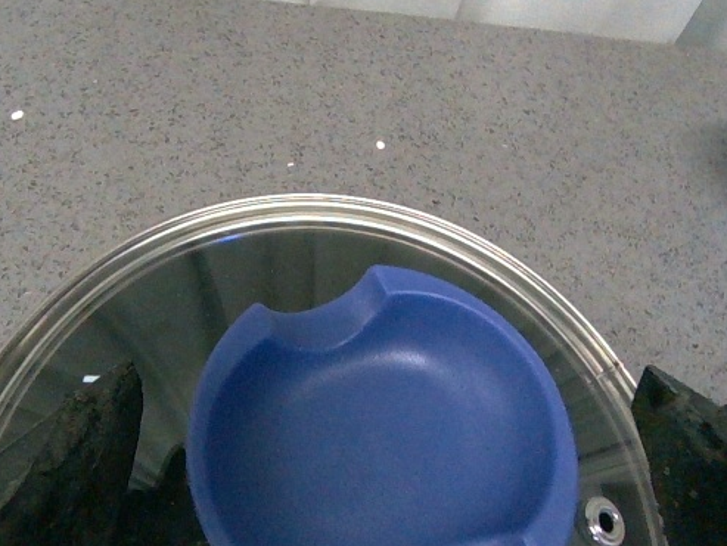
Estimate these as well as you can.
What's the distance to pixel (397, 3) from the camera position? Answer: Roughly 38.3 cm
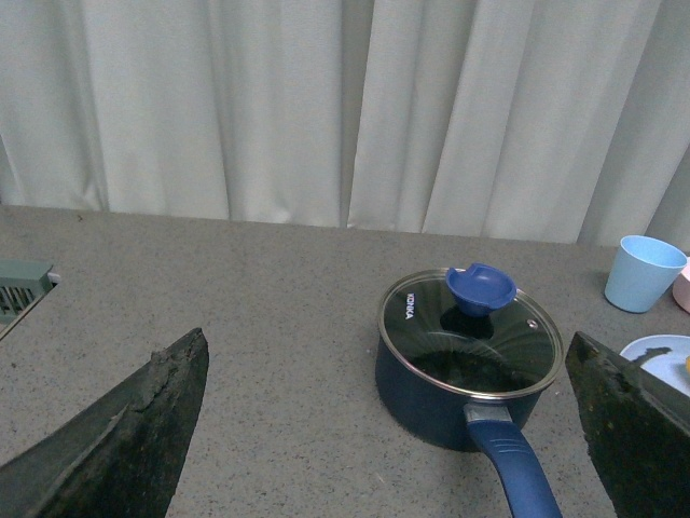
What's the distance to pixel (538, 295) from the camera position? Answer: Roughly 60.4 cm
